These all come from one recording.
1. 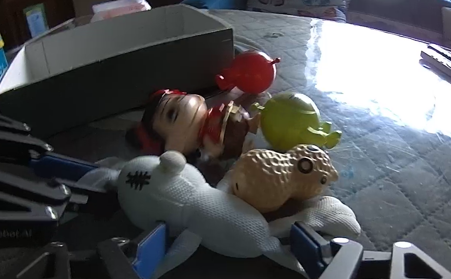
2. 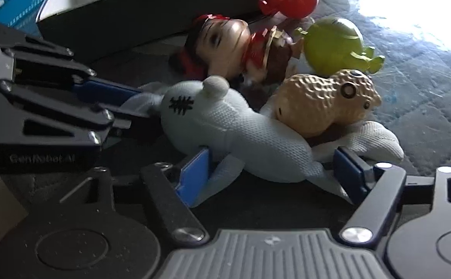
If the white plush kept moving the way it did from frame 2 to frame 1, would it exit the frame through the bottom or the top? the bottom
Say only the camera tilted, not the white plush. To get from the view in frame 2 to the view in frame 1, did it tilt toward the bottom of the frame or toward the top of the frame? toward the top of the frame
